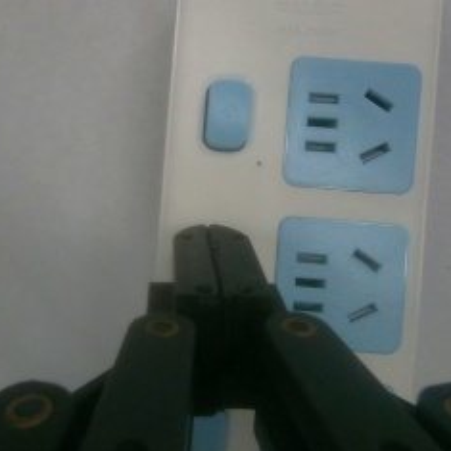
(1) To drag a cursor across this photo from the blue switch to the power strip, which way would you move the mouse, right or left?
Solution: right
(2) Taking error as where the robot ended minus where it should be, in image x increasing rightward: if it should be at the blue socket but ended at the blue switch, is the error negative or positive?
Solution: negative
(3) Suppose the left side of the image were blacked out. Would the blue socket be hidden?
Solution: no
